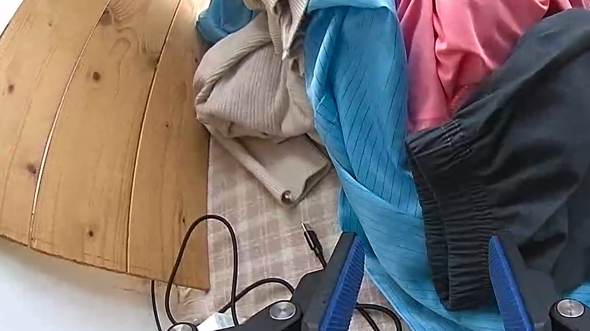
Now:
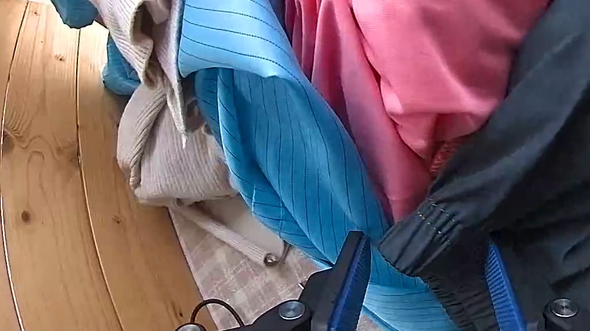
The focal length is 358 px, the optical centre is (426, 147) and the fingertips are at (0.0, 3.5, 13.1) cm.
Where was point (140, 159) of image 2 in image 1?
[216, 81]
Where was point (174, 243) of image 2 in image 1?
[203, 169]
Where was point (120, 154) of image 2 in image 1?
[199, 71]
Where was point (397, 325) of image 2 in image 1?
[376, 247]
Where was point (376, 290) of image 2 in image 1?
[373, 205]
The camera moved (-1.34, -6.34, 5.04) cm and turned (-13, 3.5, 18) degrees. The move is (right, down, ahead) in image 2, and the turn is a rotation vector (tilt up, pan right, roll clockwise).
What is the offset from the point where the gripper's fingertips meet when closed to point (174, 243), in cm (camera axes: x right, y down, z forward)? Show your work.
Match in image 1: (203, 169)
Lens distortion: too large to triangulate
Depth ≈ 25.8 cm
Right of the camera ≈ -22.9 cm
Down from the camera ≈ 8.7 cm
Offset = (right, down, depth) - fingertips = (-22.9, 8.7, 25.8) - (0.0, 3.5, 13.1) = (-22.9, 5.2, 12.7) cm
Would the fingertips close on that exact spot? no
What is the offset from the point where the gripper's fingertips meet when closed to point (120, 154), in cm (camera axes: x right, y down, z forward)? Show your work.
Match in image 1: (199, 71)
Lens distortion: noticeable, but triangulation still works here
Corrected for the turn = (199, 71) rotated by (13, -3.5, -18) degrees = (126, 64)
Shift in y = 64 - 154 = -90 px
Pixels from centre = 64 - 147 = -83 px
Depth = (focal length × move down - pixels from centre × move ahead) / shift = (358 × (-6.34) - (-83) × 5.04) / (-90) = (-2269.72 - (-418.32)) / (-90) = -1851.4 / (-90) = 20.6 cm
Right of the camera ≈ -24.3 cm
Down from the camera ≈ 0.6 cm
Offset = (right, down, depth) - fingertips = (-24.3, 0.6, 20.6) - (0.0, 3.5, 13.1) = (-24.3, -2.9, 7.5) cm
Would the fingertips close on that exact spot? no
